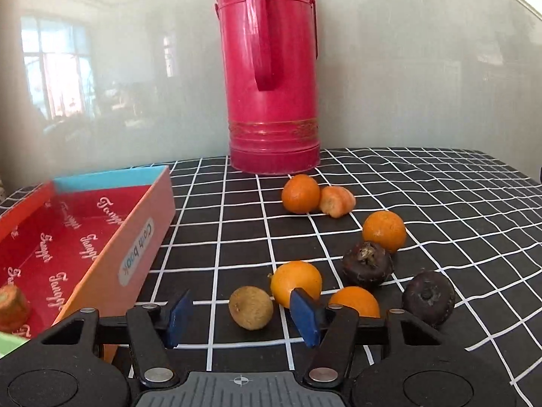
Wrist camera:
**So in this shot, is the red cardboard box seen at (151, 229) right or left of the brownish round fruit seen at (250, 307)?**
left

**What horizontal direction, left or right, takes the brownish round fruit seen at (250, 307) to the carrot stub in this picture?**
left

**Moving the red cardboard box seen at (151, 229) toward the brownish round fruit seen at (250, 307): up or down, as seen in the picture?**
down

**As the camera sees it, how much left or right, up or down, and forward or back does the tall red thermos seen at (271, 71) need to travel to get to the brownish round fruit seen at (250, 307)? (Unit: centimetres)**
left: 3.2cm, down: 23.9cm, back: 15.3cm

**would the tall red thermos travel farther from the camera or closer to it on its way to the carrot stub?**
closer

